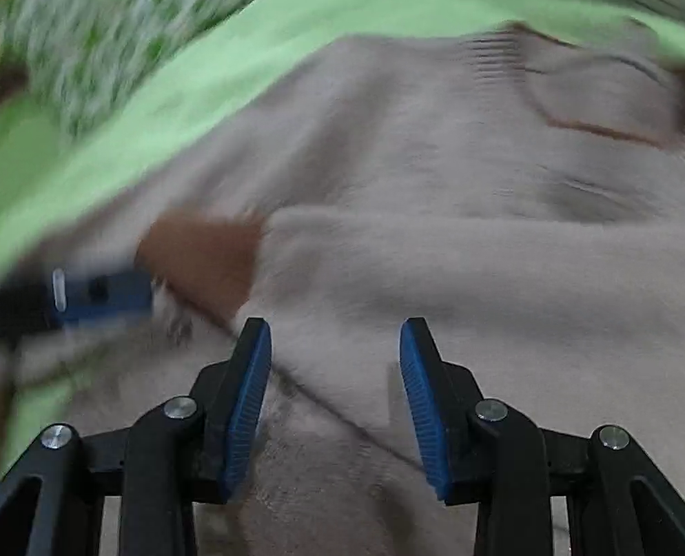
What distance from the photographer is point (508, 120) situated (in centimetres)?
20.5

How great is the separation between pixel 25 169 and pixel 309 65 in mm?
383

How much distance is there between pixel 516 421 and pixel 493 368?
0.237 feet

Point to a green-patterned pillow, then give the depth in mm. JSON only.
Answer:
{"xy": [117, 20], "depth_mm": 351}

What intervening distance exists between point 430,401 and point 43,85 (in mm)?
538

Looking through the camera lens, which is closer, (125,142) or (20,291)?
(20,291)

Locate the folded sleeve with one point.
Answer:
[544, 289]

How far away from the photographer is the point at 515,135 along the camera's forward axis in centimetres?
20.0

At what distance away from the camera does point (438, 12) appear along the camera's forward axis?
0.871 feet

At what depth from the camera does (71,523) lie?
54mm

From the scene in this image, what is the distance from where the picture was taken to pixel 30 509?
0.055 m

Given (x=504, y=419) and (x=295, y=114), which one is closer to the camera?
(x=504, y=419)

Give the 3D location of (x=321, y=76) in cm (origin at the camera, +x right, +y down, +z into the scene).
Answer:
(-1.5, -14.1, 27.4)

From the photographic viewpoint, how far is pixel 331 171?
0.233 meters

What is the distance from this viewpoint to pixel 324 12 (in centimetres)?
31.8

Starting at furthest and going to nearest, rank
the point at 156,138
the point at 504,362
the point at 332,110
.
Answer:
the point at 156,138, the point at 332,110, the point at 504,362

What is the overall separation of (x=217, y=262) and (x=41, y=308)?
9.4 cm

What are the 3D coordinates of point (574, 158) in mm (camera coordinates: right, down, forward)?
(114, -55, 180)

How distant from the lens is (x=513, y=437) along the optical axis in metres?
0.070
